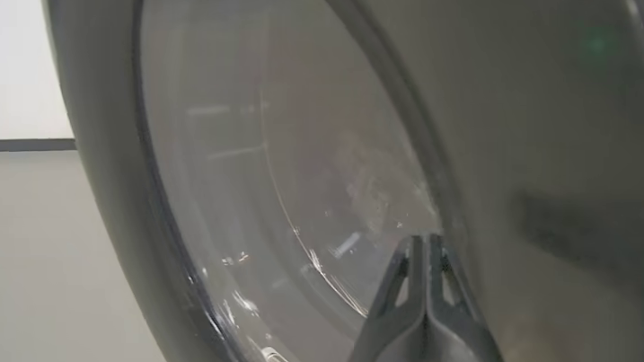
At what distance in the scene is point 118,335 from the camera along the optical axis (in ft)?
2.73

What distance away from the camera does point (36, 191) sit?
4.397ft

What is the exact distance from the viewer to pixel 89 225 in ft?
3.87

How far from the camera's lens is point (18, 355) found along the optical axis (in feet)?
2.66

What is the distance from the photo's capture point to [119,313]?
882mm

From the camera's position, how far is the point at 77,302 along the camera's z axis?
926 mm

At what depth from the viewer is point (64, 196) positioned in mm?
1319

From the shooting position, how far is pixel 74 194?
4.365 feet

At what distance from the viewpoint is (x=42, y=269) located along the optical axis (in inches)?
40.80
